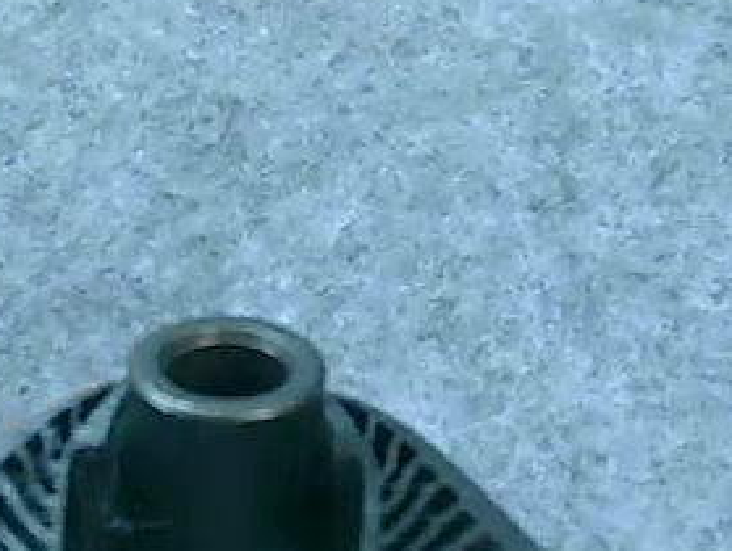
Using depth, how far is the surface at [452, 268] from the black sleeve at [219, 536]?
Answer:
4.0 inches
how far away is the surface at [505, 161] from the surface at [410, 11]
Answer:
1.6 inches
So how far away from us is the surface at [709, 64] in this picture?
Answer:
9.1 inches
